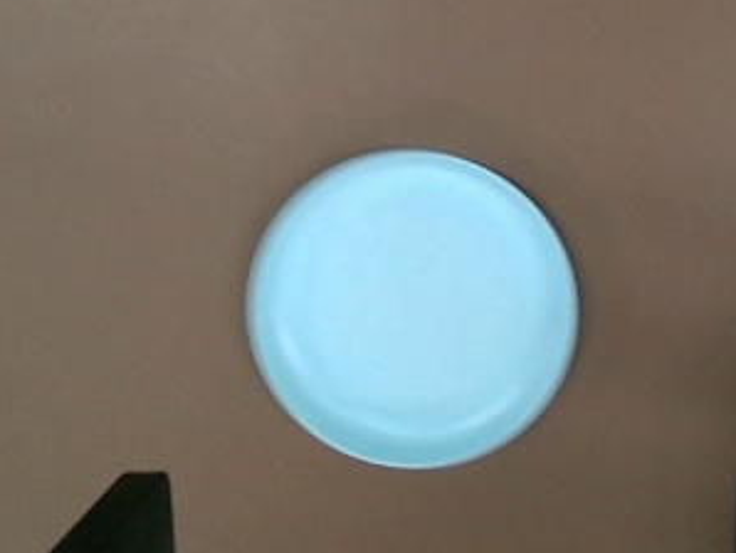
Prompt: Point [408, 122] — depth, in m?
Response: It's about 0.553 m away.

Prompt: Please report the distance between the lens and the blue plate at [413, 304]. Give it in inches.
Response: The blue plate at [413, 304] sits about 22.3 in away.

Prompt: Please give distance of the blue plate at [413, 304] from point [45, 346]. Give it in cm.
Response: approx 21.9 cm

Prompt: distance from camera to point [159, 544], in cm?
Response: 15.9 cm from the camera.

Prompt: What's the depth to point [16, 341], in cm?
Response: I'd estimate 60.6 cm.

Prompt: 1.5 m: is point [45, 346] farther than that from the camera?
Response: No.

